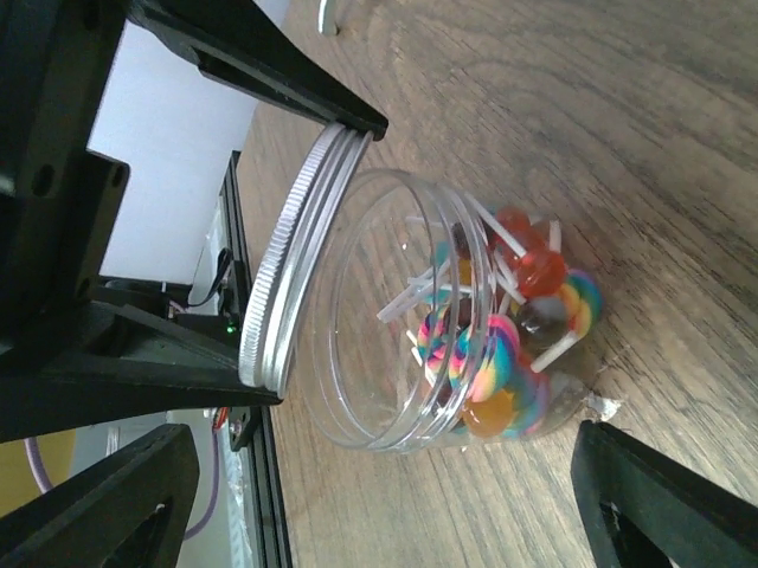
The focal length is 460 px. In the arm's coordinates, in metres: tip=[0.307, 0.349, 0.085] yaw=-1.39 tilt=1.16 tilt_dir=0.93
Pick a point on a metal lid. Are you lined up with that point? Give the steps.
Metal lid: pixel (286, 271)
Spot straight below the gripper: (598, 443)
Gap right in the picture ≈ -0.008 m
Gap up in the picture ≈ 0.038 m
Picture right, in the arm's axes = (cos(yaw), sin(yaw)) = (cos(-1.39), sin(-1.39)) = (0.180, -0.984)
Picture up, in the arm's axes = (-sin(yaw), cos(yaw)) = (0.984, 0.180)
Move = gap right × picture right + gap up × picture up = -0.008 × (0.180, -0.984) + 0.038 × (0.984, 0.180) = (0.036, 0.015) m
Goal = tip + move = (0.307, 0.349) + (0.036, 0.015) = (0.343, 0.364) m
Distance to move = √(0.036² + 0.015²) = 0.039 m
Lined up (within 0.02 m)? 0.039 ≥ 0.02, so no
